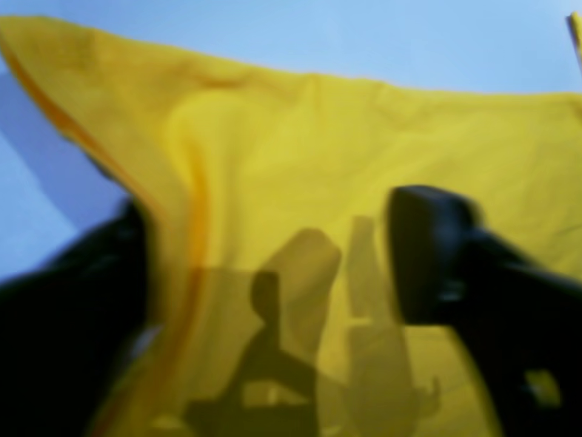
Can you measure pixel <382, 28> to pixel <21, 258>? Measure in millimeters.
186 mm

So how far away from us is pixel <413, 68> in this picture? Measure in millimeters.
176 mm

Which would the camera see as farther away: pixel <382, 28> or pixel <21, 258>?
Pixel <382, 28>

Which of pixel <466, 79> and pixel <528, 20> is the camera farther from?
Pixel <528, 20>

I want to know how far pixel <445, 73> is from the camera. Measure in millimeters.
185 mm

